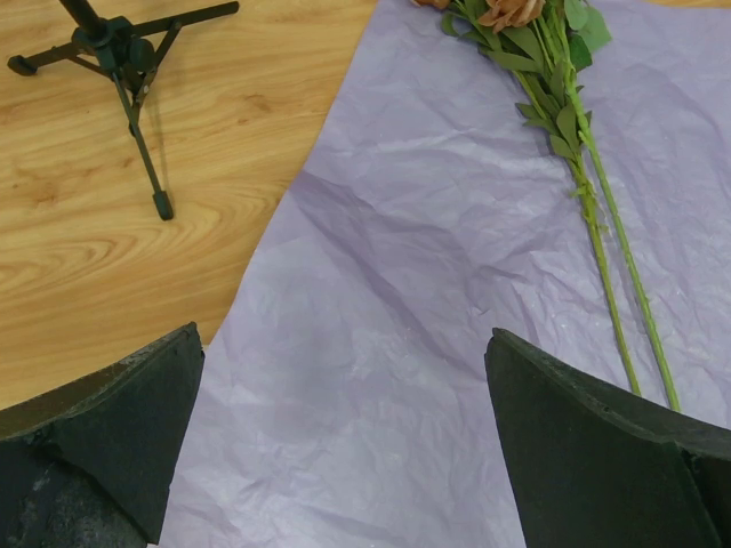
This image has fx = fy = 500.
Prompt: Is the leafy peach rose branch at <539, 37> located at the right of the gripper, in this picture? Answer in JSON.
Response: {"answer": true}

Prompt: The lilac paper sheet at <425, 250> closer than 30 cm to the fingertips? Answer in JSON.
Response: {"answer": true}

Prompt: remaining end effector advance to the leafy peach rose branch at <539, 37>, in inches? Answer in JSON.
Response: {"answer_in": 11.1}

